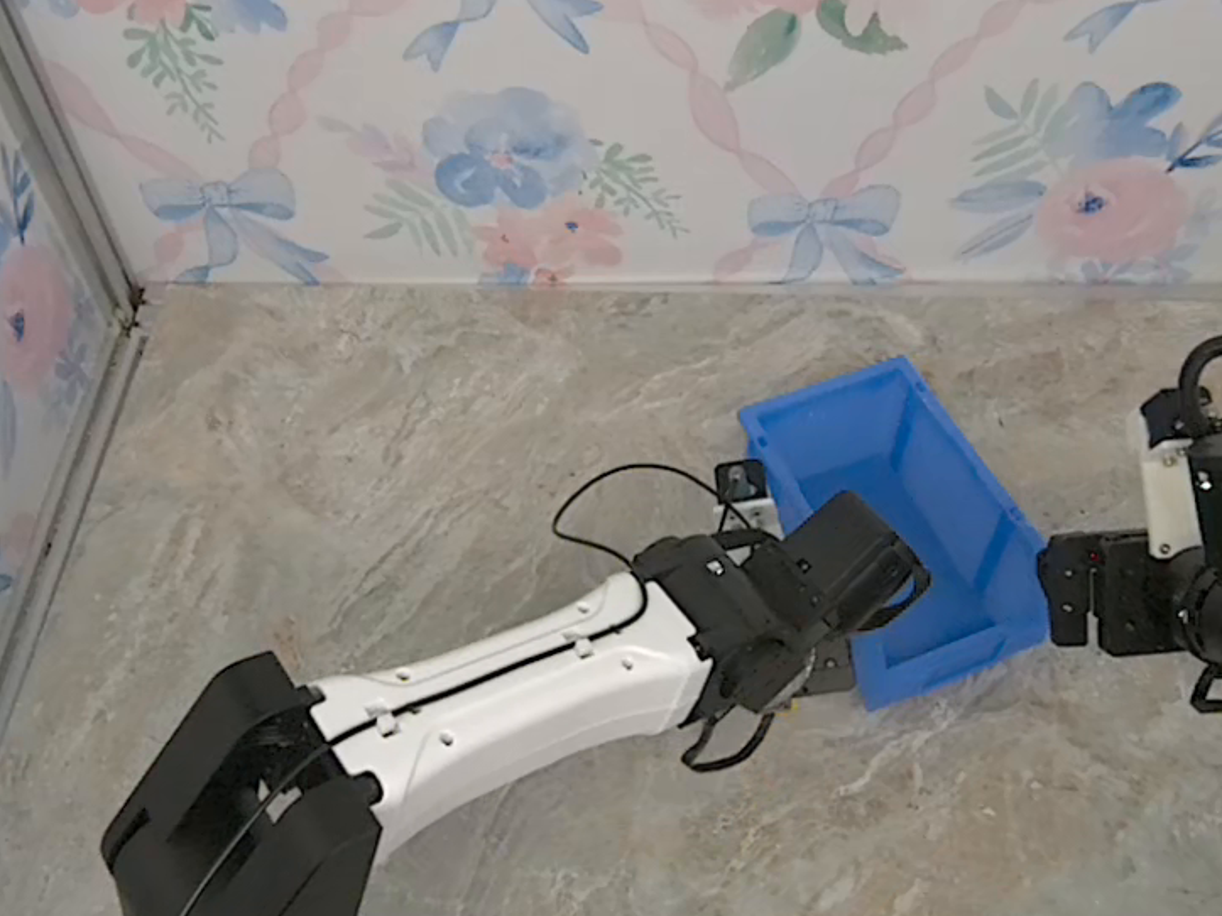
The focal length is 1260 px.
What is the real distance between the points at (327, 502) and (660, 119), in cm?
44.2
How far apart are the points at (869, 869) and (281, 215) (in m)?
0.780
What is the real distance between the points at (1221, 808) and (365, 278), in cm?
87.8
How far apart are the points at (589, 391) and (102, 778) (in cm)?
50.5
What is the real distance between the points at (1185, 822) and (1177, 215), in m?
0.577
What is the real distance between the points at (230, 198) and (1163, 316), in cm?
89.2
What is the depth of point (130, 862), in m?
0.497
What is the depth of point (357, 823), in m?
0.448
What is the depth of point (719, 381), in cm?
116.1
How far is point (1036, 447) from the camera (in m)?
1.114
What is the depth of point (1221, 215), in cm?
119.4
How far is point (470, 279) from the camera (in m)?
1.248
